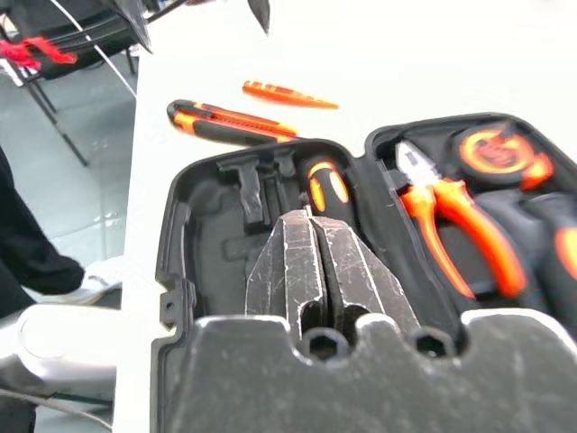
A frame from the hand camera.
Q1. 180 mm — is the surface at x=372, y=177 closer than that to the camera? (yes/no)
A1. No.

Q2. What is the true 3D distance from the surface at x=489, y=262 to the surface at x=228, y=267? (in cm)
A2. 16.3 cm.

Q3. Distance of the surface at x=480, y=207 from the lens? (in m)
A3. 0.236 m.

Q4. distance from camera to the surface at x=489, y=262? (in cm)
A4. 21.5 cm.

